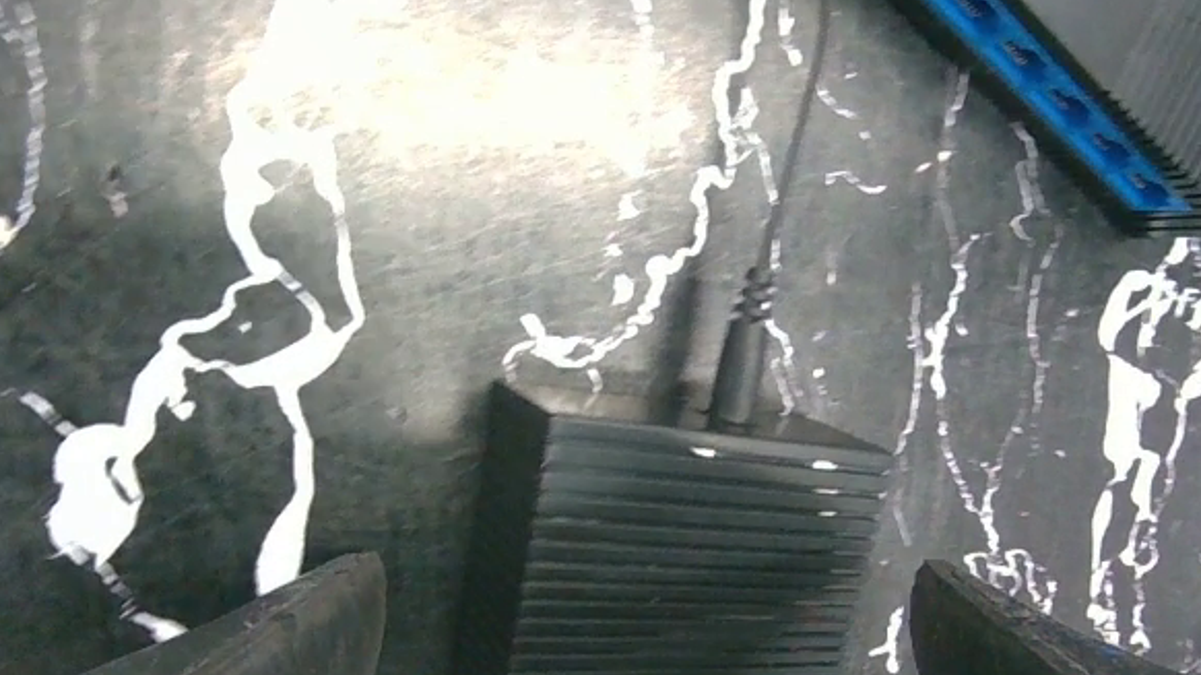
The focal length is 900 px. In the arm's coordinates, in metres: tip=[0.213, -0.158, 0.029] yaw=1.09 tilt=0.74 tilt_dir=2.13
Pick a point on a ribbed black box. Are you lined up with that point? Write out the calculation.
Ribbed black box: at (669, 535)
Spot straight below the gripper: (642, 577)
Offset right in the image ~ 0.001 m
Offset up in the image ~ 0.009 m
Image right, in the arm's axes = (cos(yaw), sin(yaw)) = (cos(1.09), sin(1.09)) = (0.462, 0.887)
Image up, in the arm's axes = (-sin(yaw), cos(yaw)) = (-0.887, 0.462)
Move = offset right * image right + offset up * image up = 0.001 * (0.462, 0.887) + 0.009 * (-0.887, 0.462) = (-0.008, 0.005) m
Goal = tip + move = (0.213, -0.158) + (-0.008, 0.005) = (0.205, -0.153) m
Distance to move = sqrt((-0.008)**2 + 0.005**2) = 0.009 m
Lined up (within 0.02 m)? 0.009 < 0.02, so yes
